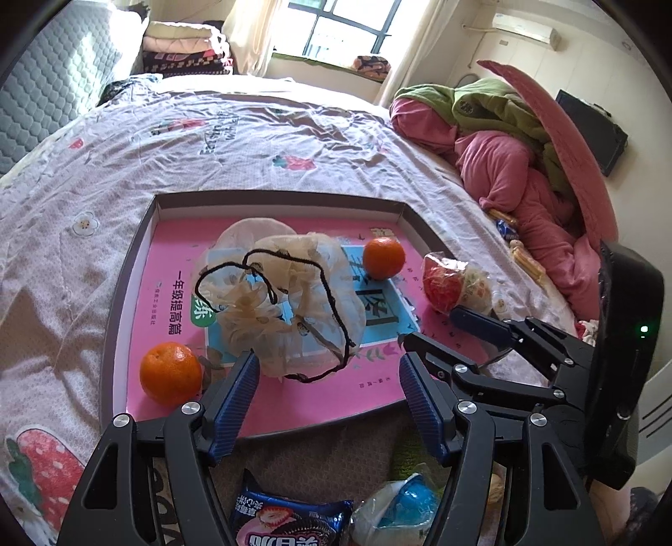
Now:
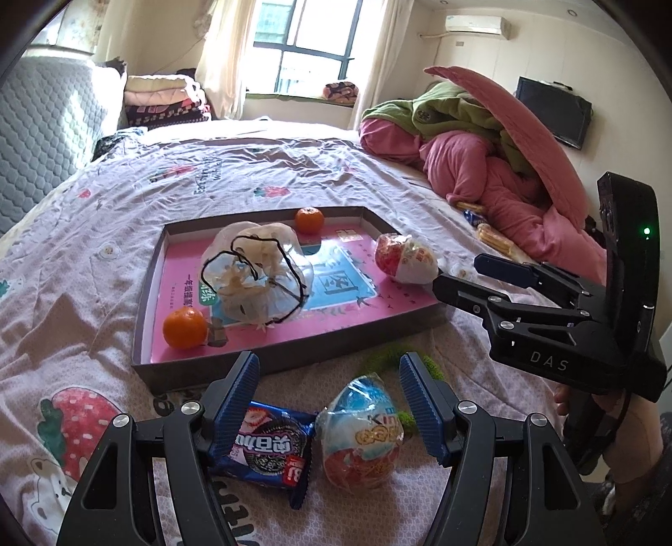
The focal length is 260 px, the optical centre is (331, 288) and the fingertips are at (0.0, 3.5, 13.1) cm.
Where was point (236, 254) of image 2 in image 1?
[250, 269]
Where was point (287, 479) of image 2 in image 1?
out of view
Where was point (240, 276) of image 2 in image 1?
[251, 298]
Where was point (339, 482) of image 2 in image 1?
out of view
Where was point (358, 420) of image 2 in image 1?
[408, 536]
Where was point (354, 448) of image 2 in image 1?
out of view
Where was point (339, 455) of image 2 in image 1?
out of view
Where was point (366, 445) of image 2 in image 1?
out of view
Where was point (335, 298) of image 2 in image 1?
[371, 333]
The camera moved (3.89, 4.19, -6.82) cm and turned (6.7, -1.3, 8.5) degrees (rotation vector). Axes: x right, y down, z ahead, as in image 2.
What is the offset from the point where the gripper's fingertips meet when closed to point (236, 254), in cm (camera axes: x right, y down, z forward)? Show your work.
Match in image 1: (250, 269)
Lens distortion: small
Without the rotation = (250, 269) rotated by (-6.7, 1.3, -8.5) degrees = (257, 311)
Shift in y = 311 - 254 = 57 px
Pixels from centre = 311 - 288 = 23 px
Depth = (focal length * move down - pixels from centre * move ahead) / shift = (260 * 4.19 - 23 * (-6.82)) / 57 = (1089.4 - (-156.86)) / 57 = 1246.26 / 57 = 21.9 cm
Right of the camera ~ -8.5 cm
Down from the camera ~ -3.0 cm
From the fingertips = (right, down, depth) - fingertips = (-8.5, -3.0, 21.9) - (0.0, 3.5, 13.1) = (-8.5, -6.5, 8.8) cm
Between the fingers? no
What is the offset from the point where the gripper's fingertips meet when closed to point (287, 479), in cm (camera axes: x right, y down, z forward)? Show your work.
Match in image 1: out of view, so can't triangulate
Estimated depth ~ 11.7 cm
Right of the camera ~ -2.6 cm
Down from the camera ~ 10.9 cm
From the fingertips = (right, down, depth) - fingertips = (-2.6, 10.9, 11.7) - (0.0, 3.5, 13.1) = (-2.6, 7.4, -1.4) cm
Between the fingers? no
